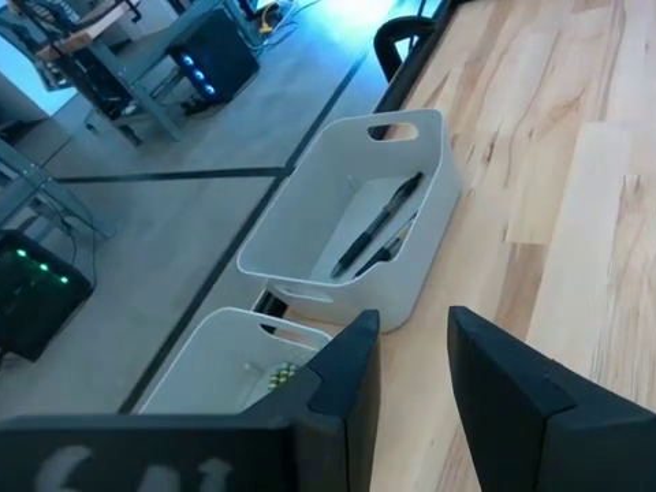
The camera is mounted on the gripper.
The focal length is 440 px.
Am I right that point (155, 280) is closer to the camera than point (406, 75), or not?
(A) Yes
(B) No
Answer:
(B) No
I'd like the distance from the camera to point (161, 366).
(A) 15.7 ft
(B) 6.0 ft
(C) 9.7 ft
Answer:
(B) 6.0 ft
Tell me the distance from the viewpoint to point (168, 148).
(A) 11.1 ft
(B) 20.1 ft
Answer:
(A) 11.1 ft
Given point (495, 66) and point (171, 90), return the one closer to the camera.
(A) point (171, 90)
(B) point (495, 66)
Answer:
(B) point (495, 66)
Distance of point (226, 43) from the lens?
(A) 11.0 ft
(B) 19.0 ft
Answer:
(A) 11.0 ft
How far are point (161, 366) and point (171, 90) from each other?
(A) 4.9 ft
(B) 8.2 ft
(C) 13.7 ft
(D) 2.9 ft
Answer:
(B) 8.2 ft
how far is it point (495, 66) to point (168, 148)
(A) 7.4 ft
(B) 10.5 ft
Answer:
(B) 10.5 ft
